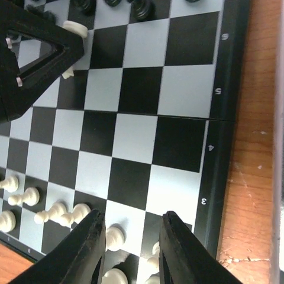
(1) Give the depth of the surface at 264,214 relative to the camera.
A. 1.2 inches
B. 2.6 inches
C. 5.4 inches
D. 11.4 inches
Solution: C
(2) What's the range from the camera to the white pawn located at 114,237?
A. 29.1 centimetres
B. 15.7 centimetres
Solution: B
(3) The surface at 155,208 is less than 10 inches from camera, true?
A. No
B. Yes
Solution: B
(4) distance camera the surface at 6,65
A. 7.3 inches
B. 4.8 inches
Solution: B
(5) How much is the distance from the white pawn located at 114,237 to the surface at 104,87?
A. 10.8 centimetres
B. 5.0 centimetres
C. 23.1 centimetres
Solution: A
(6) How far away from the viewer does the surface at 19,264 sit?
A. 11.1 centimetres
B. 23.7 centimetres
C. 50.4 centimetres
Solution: B
